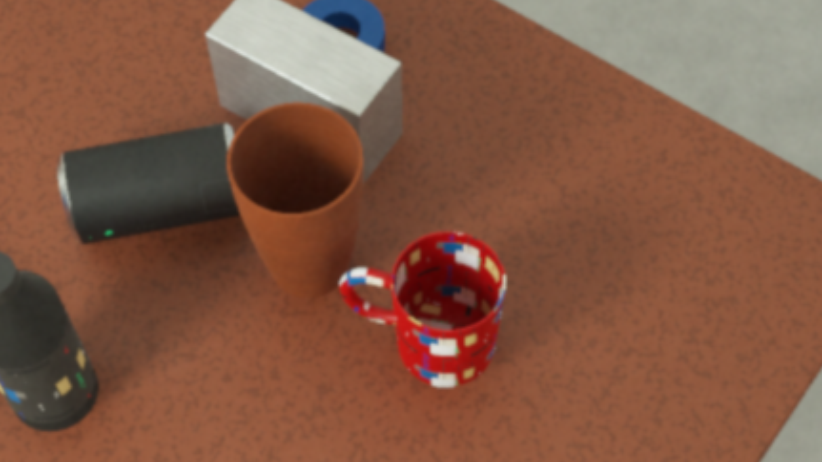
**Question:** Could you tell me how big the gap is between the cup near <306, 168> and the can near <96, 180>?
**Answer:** 0.019 metres

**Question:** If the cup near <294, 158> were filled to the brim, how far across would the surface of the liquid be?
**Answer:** 0.081 metres

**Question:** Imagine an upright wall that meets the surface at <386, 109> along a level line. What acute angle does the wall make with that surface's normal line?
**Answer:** 90 deg

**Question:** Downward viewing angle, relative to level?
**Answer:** 59 deg

